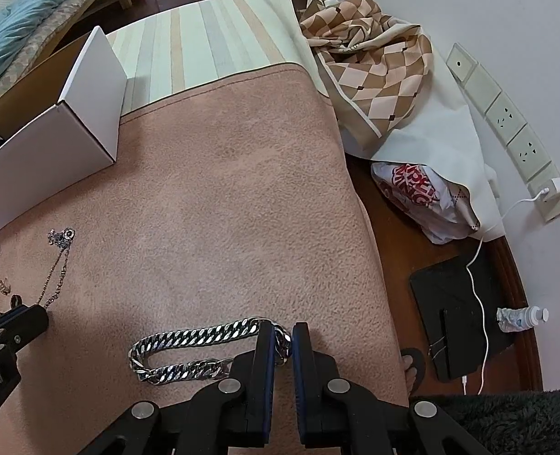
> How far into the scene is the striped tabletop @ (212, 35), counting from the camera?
239 mm
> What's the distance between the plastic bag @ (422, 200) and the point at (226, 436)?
512 mm
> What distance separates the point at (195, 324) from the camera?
133 mm
